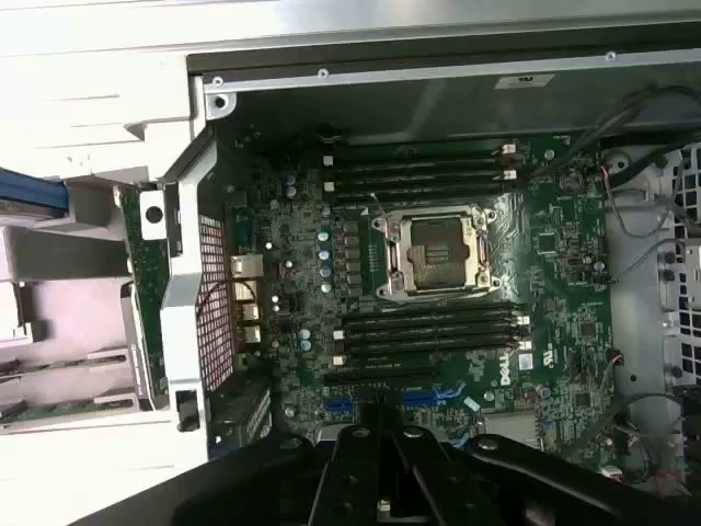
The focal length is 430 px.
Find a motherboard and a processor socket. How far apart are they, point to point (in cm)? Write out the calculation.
Motherboard: pixel (429, 278), depth: about 35.3 cm
Processor socket: pixel (436, 246), depth: about 35.3 cm
Gap in the image plane: about 2.7 cm
Depth gap = 35.3 - 35.3 = 0.0 cm
Distance = sqrt(gap in the image plane^2 + depth gap^2) = sqrt(2.7^2 + 0.0^2) = 2.7 cm
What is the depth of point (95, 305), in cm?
36.4
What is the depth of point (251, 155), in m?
0.337
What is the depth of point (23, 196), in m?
0.285
